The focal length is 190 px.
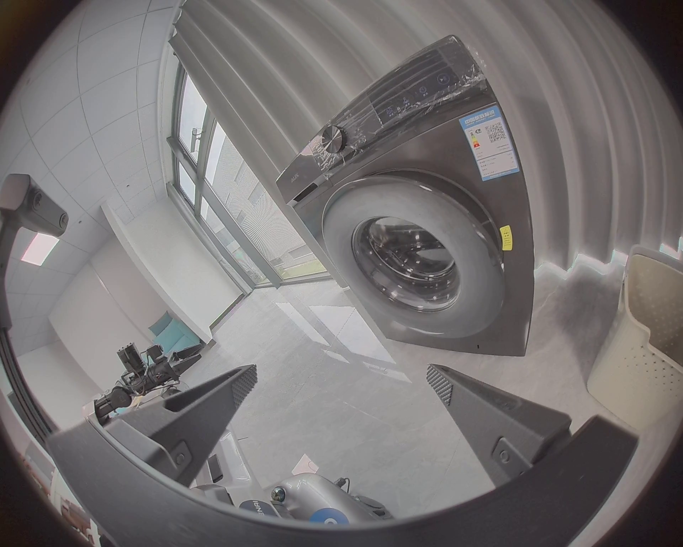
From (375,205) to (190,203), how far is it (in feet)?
13.755

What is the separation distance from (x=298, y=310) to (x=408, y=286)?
54.42 inches

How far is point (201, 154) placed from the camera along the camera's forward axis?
1668mm

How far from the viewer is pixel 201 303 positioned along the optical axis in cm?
305.4

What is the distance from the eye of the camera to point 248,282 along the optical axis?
3737 millimetres

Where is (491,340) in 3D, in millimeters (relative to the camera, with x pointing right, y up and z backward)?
(472, -212, -464)

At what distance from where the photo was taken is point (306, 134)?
0.780 meters

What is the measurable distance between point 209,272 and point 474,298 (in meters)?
4.192

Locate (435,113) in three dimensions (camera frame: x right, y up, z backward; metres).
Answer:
(0.148, 0.252, -0.213)

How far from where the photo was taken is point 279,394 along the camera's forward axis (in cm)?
95.3

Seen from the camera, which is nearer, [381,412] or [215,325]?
[381,412]

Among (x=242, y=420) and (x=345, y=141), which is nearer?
(x=345, y=141)

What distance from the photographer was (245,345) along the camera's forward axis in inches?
71.02

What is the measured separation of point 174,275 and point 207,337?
1442 millimetres

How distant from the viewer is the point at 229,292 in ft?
11.707

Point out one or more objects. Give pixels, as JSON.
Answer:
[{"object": "lit square lamp", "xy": [38, 246]}, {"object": "white panelled ceiling", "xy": [85, 93]}]

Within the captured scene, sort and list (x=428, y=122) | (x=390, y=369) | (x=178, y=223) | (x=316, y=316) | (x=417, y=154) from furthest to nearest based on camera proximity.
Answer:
(x=178, y=223) > (x=316, y=316) > (x=390, y=369) > (x=417, y=154) > (x=428, y=122)

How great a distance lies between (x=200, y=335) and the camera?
2341mm
